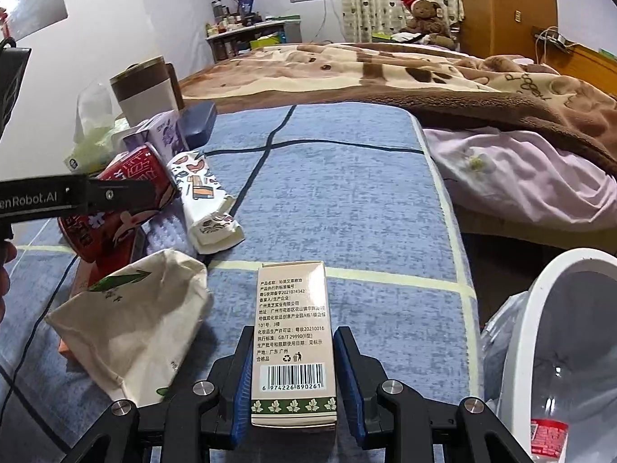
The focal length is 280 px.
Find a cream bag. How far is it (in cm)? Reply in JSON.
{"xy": [136, 323], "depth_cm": 12.9}
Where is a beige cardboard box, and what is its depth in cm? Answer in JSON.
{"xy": [293, 306], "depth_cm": 10.9}
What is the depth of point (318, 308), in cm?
10.7
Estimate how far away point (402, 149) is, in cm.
23.2
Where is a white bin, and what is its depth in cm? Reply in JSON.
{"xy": [514, 355], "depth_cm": 10.0}
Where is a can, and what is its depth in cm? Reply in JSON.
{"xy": [128, 170], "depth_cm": 14.9}
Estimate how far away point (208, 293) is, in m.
0.128
